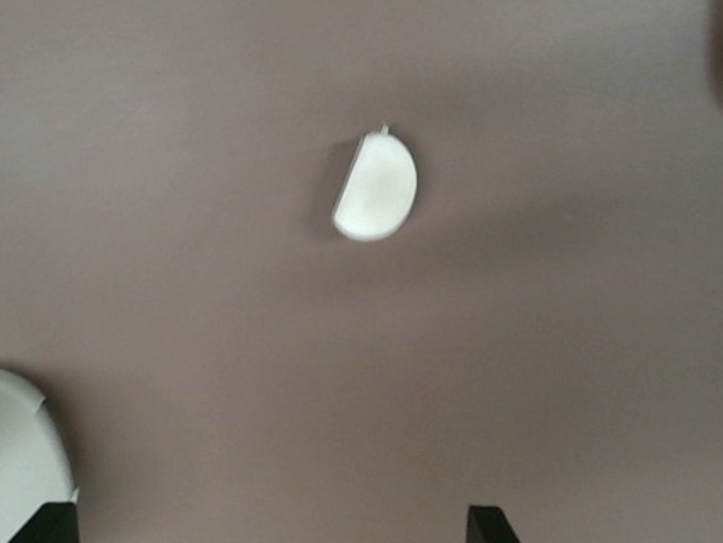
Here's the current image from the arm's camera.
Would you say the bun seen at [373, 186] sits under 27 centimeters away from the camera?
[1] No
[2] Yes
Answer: 1
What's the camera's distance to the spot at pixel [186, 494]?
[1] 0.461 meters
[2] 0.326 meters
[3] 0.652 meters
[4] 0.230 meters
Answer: 1
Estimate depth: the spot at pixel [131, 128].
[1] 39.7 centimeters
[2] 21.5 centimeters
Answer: 1
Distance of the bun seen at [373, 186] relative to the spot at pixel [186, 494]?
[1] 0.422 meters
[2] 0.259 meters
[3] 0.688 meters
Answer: 2
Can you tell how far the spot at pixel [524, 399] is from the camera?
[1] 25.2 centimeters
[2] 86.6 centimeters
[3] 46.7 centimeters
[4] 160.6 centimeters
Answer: 3
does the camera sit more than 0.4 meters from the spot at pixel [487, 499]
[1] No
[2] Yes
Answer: 2
